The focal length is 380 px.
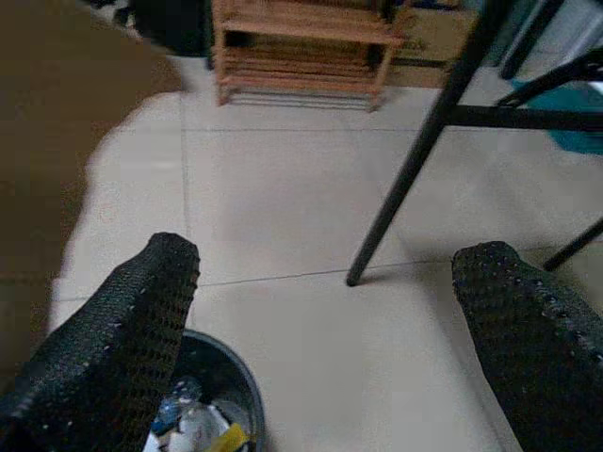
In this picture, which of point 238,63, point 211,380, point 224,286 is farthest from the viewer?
point 238,63

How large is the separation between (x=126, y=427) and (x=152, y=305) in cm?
2.1

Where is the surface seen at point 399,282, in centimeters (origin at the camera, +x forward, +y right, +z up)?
(88.6, 22.8, -14.2)

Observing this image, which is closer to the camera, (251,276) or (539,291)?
(539,291)

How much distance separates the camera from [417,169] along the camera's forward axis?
23.51 inches

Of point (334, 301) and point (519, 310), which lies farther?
point (334, 301)

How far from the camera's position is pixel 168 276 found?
0.266 feet

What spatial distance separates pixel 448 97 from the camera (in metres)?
0.505

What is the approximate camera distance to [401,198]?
2.129 ft

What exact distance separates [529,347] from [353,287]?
0.804 metres

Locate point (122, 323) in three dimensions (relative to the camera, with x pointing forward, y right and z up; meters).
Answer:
(0.063, -0.030, -0.017)

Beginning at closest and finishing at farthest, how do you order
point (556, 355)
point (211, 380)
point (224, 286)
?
point (556, 355), point (211, 380), point (224, 286)

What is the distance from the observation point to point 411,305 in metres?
0.852

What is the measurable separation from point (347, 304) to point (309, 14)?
0.854m

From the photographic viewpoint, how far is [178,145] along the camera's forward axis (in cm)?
103.8

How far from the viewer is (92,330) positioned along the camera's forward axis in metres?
0.061

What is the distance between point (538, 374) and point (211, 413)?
0.604 meters

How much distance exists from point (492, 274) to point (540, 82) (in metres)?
0.525

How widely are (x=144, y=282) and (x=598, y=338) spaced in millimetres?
79

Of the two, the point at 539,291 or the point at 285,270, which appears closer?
the point at 539,291

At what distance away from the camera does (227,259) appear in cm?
85.3

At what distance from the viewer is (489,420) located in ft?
2.367

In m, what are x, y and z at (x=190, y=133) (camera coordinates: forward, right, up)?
(1.076, -0.319, 0.252)
